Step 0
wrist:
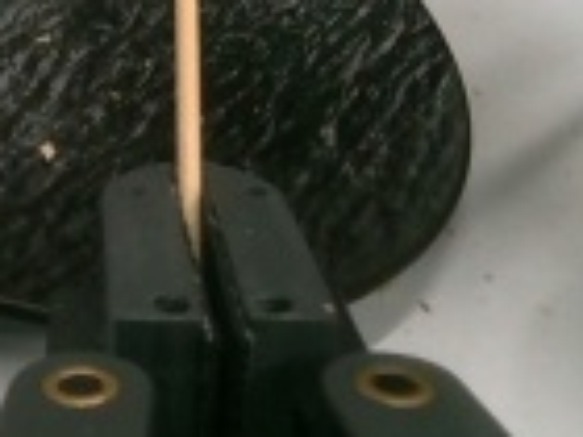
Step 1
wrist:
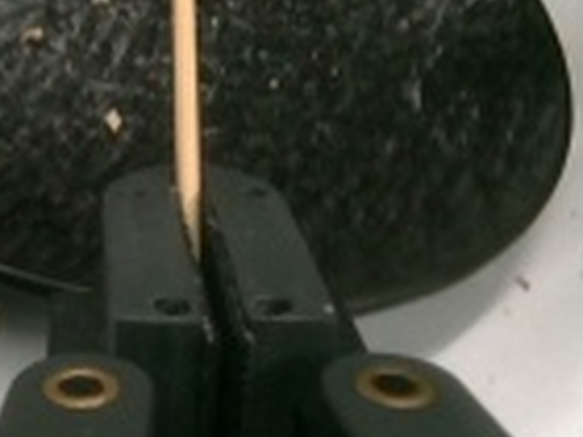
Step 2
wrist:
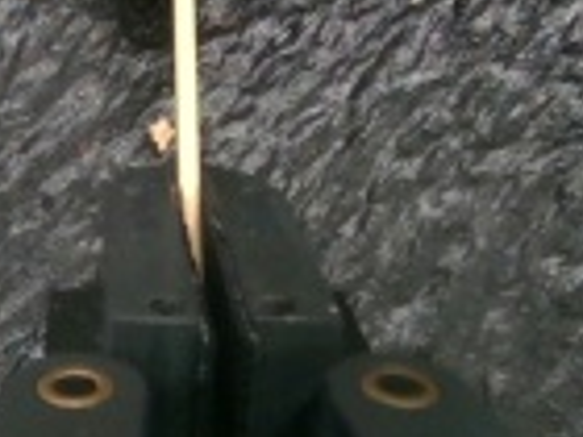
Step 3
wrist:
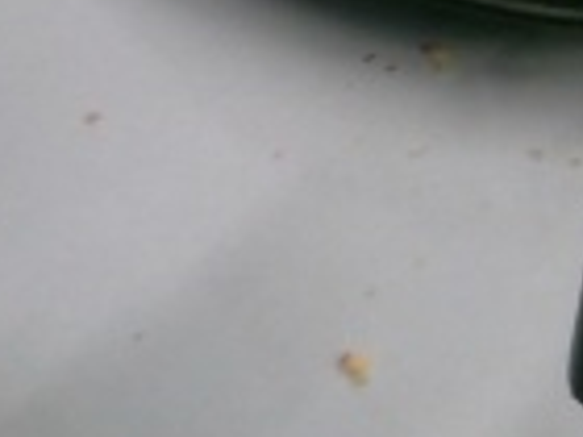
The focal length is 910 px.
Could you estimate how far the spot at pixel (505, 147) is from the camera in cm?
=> 18.2
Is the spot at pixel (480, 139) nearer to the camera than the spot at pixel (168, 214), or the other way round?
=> spot at pixel (168, 214)
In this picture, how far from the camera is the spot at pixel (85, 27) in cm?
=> 17.0
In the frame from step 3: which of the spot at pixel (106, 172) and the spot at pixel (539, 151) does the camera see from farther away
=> spot at pixel (539, 151)
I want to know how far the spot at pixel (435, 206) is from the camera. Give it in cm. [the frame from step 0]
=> 21.3
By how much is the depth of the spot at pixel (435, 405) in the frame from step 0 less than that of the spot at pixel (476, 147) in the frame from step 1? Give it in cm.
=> 13.1
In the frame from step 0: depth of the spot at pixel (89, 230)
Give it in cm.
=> 17.7
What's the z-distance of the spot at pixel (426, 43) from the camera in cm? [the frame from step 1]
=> 23.0
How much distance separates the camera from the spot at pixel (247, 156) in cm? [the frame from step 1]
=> 18.7
